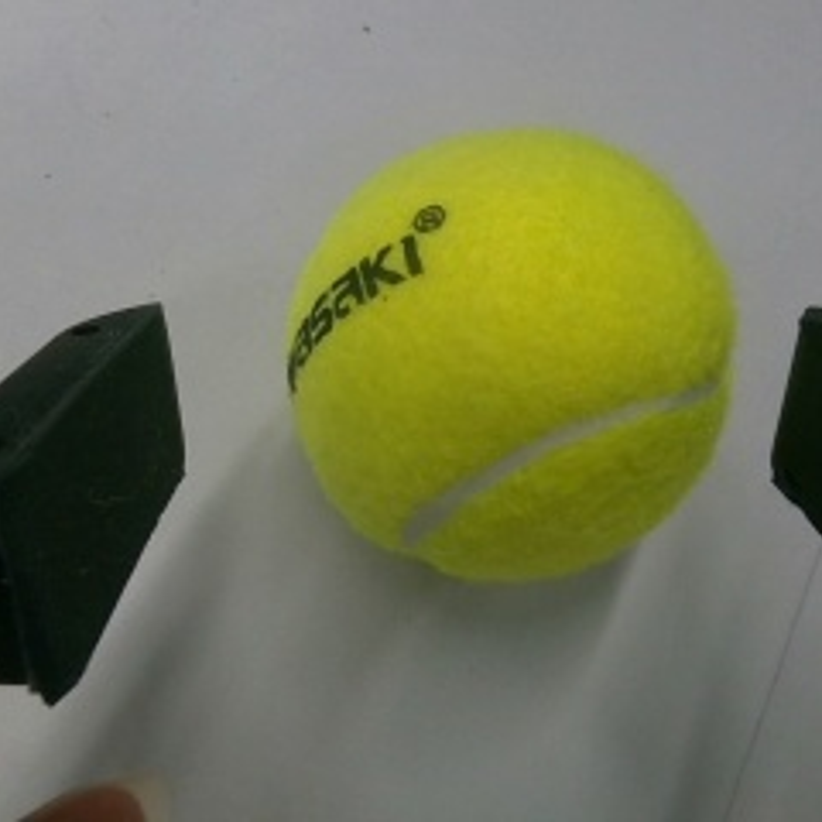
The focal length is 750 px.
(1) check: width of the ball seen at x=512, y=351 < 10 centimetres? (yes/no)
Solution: yes
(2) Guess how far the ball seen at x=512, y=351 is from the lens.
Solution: Estimated at 8.3 centimetres.
